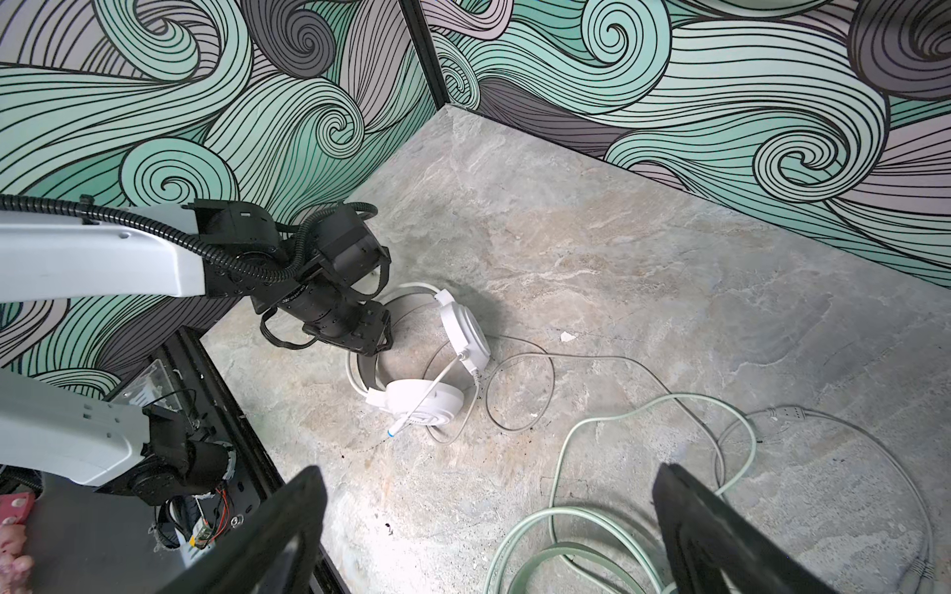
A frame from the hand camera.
Depth-wise, along the approach, the all-white plastic over-ear headset seen at (x=421, y=401) lies in front of the fingers by 23.5 centimetres.
The side-to-side move that centers the gripper on the all-white plastic over-ear headset seen at (x=421, y=401) is 7.6 centimetres to the left.
